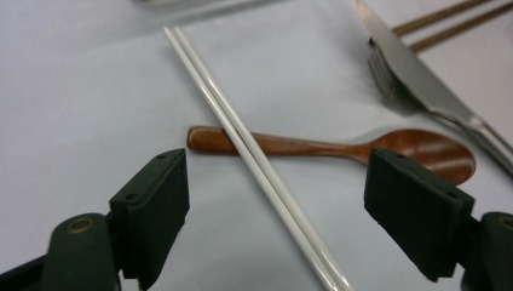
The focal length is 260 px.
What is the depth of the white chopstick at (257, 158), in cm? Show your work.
Real size ≈ 1.3 cm
Edge pixels: (246, 165), (264, 154)
Size in the image = √((264 - 246)² + (165 - 154)²) = 21 px
Depth = focal length × real size / size in the image = 260 × 1.3 / 21 = 16.1 cm
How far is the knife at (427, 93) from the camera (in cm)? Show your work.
Real size ≈ 2.0 cm
Edge pixels: (419, 102), (440, 81)
Size in the image = √((440 - 419)² + (102 - 81)²) = 30 px
Depth = focal length × real size / size in the image = 260 × 2.0 / 30 = 17.3 cm
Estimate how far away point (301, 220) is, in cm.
16.2
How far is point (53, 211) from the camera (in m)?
0.14
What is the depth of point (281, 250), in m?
0.16
